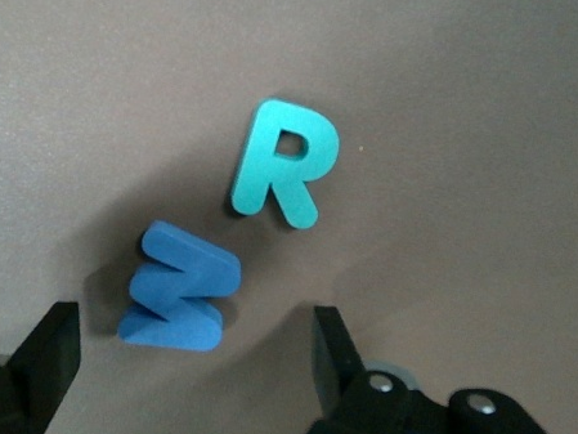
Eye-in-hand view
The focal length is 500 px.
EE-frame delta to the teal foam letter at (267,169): 2.2 centimetres right; 5.8 centimetres up; 1.7 centimetres back
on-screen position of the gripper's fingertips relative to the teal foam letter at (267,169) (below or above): below
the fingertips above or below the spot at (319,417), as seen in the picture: above
